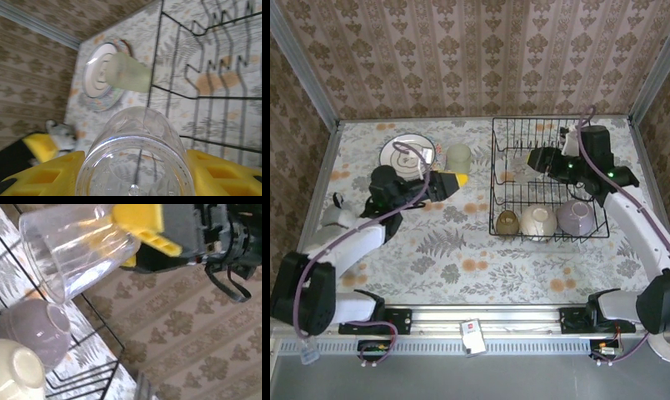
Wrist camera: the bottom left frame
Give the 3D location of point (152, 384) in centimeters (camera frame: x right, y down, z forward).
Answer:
(5.3, 20.9, 84.9)

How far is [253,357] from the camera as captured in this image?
0.80m

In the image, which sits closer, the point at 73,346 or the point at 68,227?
the point at 68,227

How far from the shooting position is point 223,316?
772 mm

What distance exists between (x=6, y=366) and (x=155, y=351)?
1.738 feet

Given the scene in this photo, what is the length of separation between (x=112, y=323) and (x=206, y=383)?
0.900ft

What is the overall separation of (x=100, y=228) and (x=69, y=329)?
0.835 feet

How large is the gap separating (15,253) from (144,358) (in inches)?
16.17

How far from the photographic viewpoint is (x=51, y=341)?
16.90 inches

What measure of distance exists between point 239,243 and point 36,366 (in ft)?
0.81

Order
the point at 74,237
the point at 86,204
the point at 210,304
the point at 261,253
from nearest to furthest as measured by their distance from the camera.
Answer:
the point at 74,237 → the point at 86,204 → the point at 261,253 → the point at 210,304

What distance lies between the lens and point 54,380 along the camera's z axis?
523 mm

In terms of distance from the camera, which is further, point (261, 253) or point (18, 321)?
point (18, 321)

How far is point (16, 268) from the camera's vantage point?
0.61m

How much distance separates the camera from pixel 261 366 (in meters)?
0.80

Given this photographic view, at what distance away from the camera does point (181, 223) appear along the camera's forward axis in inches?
9.36

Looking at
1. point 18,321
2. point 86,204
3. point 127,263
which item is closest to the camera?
point 86,204

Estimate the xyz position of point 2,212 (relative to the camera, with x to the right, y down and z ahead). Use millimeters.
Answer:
(-296, -205, 691)

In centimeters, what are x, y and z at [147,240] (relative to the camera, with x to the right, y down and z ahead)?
(1.2, -4.8, 24.4)

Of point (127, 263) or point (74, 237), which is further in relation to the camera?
point (127, 263)

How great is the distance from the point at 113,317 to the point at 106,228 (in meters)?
0.58

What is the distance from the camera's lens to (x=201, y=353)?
808 millimetres

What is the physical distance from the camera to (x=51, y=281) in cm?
22.5
